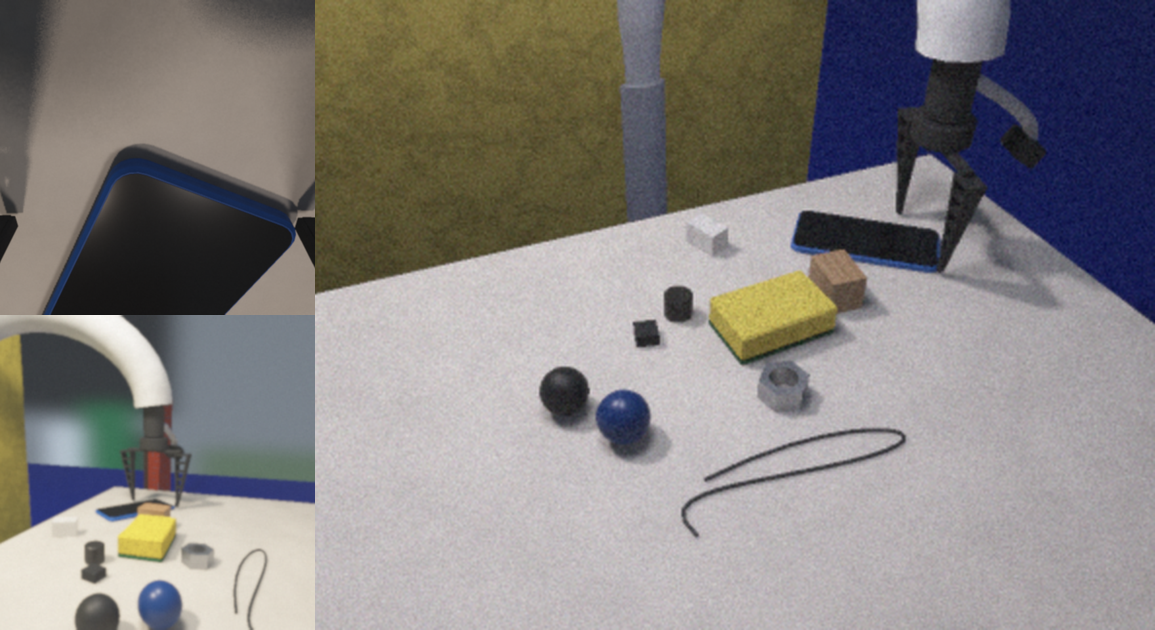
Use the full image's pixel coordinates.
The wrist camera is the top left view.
Question: Please identify which of the point at (206,80) and the point at (118,243) is nearest the camera. Answer in JSON.
Answer: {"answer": "point at (206,80)"}

Question: Is the camera more than 6 cm away from the point at (143,23)? Answer in JSON.
Answer: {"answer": true}

Question: Which is nearer to the camera, would you say: the phone at pixel (168,247) or the point at (155,44)? Answer in JSON.
Answer: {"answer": "point at (155,44)"}

Question: How far is the point at (190,12) from me, looking through this camera (cm)? Answer in JSON.
Answer: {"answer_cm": 9.0}

Question: Report the depth value at the point at (295,96). I need it in cm. Answer in JSON.
Answer: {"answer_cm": 10.4}

Question: From this vantage point, how far off is the point at (186,33) (cm)? Answer in JSON.
Answer: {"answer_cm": 9.3}

Question: Between the point at (118,243) and the phone at pixel (168,247), what's the distance (cm)? Answer in JSON.
Answer: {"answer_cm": 1.9}

